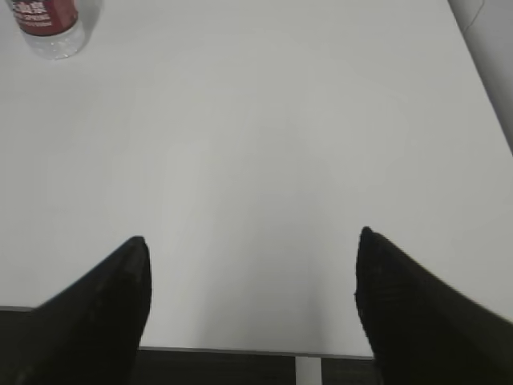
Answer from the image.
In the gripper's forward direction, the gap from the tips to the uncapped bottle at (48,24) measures thirty-six centimetres.
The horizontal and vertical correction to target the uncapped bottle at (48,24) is twenty-one centimetres left and five centimetres up.
